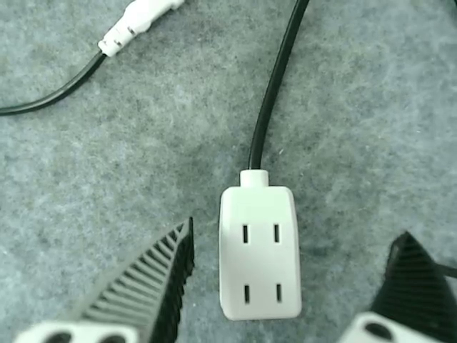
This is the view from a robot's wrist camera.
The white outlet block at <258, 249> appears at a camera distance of 11.0cm.
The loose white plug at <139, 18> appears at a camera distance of 11.4cm.
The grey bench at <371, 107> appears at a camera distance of 12.9cm.
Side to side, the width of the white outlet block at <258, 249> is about 2.7cm.
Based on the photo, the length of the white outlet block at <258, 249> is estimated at 5.0cm.
